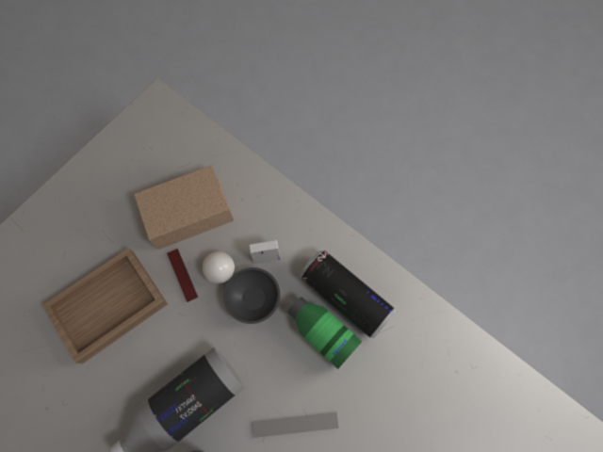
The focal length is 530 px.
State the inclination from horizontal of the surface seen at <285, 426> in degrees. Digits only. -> 0
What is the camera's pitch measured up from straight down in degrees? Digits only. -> 19
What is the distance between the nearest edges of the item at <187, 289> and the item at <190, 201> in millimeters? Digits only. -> 10
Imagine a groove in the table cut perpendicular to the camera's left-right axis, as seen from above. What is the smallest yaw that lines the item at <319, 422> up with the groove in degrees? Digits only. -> 87
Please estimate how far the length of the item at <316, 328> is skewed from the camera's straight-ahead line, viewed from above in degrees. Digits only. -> 45
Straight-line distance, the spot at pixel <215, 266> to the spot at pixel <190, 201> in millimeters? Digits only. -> 104
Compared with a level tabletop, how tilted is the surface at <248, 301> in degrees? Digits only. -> 2
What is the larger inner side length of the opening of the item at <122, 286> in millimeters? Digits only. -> 124
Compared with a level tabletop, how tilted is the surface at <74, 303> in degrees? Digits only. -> 1
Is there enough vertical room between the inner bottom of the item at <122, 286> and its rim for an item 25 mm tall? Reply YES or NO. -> NO.
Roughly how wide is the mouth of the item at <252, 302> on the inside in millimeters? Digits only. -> 73
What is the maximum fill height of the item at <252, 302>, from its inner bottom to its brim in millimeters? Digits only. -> 24
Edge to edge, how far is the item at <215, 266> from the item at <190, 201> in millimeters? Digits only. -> 44
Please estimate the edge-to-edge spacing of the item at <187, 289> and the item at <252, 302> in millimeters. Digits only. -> 45
